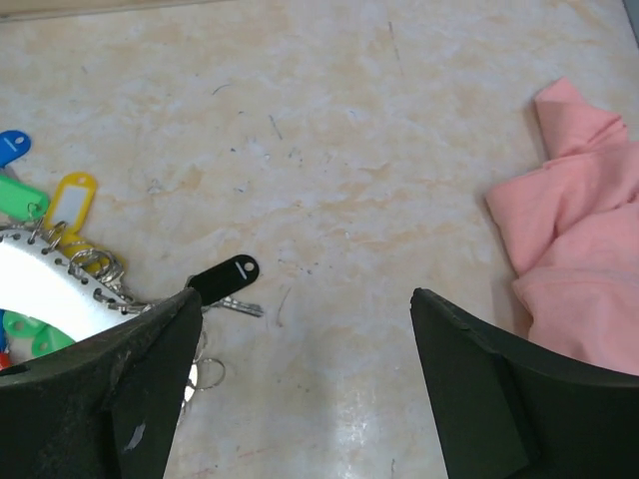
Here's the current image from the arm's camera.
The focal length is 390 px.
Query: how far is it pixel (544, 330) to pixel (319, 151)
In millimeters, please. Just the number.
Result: 200
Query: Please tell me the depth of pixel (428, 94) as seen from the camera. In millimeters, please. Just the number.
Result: 344
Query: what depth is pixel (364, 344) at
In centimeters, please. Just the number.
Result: 25.6
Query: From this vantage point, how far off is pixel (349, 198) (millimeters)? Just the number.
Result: 294
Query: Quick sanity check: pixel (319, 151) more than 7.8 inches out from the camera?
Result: yep
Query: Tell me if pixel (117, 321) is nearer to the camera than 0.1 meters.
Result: nope
